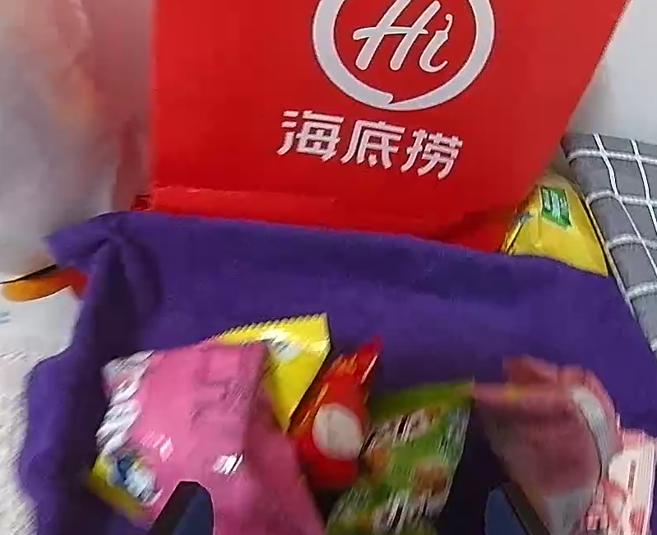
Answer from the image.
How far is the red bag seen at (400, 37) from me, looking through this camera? 21.5 cm
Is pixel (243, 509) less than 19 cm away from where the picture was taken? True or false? true
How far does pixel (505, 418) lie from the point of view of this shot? 18.1 cm
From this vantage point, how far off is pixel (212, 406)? 16.2 cm
